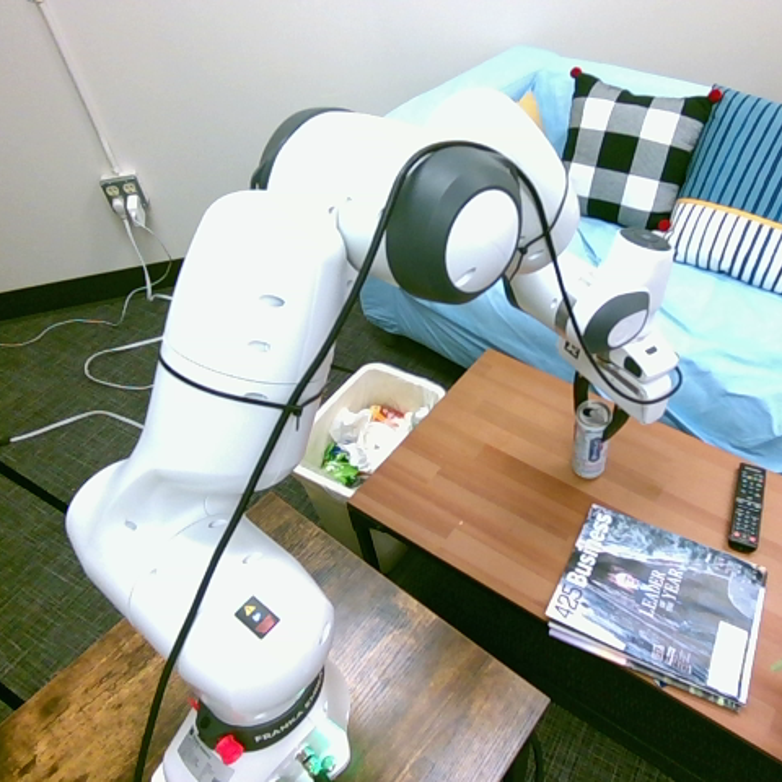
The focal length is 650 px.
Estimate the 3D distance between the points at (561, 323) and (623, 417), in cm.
23.8
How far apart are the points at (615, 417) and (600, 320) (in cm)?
25.2
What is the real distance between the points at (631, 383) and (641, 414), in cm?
4.6
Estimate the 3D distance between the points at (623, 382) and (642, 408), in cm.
4.8
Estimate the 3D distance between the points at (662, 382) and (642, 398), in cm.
3.4
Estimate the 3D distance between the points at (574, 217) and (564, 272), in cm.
21.0
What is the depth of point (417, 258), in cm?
41.2
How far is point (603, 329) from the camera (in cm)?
77.1
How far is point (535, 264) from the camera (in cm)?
60.6
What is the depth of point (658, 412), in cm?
91.0
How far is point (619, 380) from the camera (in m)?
0.925
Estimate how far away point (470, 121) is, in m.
0.495
